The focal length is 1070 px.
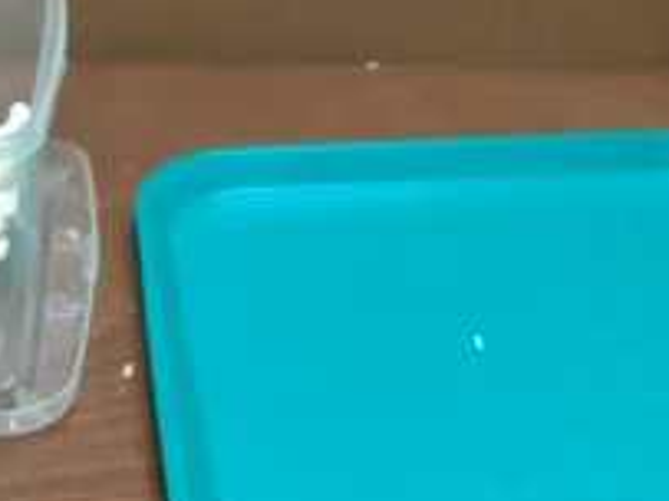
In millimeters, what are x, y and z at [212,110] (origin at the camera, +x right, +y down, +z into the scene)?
(-64, -73, 550)

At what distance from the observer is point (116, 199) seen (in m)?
0.471

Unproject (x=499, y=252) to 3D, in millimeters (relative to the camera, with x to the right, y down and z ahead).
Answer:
(68, 0, 458)

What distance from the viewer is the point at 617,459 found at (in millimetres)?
360

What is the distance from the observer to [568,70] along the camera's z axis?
0.633 m

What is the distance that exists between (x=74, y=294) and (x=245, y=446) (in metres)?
0.100

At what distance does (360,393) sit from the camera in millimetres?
373

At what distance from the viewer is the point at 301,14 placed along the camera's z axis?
0.597m

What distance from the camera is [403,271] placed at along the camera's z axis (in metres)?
0.439

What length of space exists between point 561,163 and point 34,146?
288 millimetres

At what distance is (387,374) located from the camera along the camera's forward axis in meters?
0.383

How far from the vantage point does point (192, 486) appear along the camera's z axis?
325mm

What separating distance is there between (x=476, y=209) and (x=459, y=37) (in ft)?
0.555

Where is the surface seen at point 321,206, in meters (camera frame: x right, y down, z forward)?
(-0.007, -0.020, 0.475)

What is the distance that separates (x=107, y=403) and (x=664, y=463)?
18.4 cm

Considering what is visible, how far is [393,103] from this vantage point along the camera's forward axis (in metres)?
0.575

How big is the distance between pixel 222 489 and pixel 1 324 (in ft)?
0.325

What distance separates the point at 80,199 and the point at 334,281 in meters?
0.114
